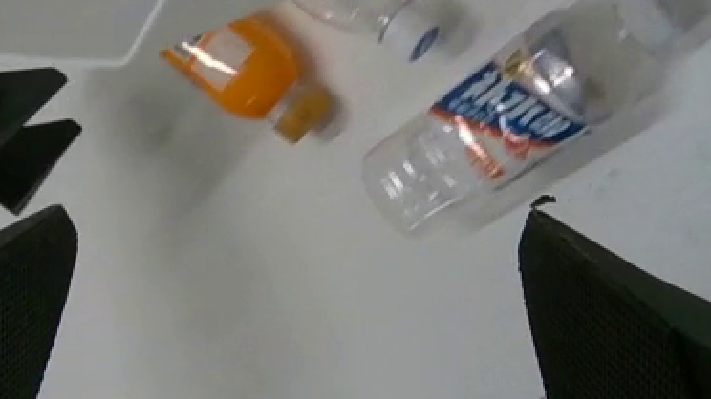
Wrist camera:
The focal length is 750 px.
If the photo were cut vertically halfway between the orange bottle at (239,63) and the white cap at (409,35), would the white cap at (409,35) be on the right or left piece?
Right.
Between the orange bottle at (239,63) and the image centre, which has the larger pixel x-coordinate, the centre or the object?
The centre.
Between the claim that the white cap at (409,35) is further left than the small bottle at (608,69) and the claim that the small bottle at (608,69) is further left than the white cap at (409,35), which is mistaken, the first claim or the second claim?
The second claim.
